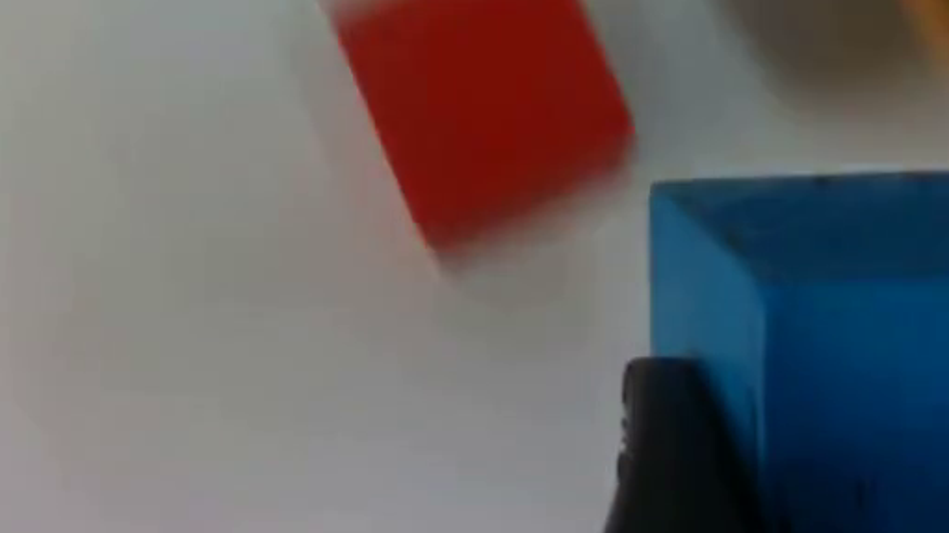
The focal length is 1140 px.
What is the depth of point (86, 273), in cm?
26.7
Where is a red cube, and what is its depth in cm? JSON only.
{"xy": [483, 90], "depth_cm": 21.6}
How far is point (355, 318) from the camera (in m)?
0.26
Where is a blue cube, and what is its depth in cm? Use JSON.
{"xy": [896, 348], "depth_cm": 9.2}
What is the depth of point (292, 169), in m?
0.27
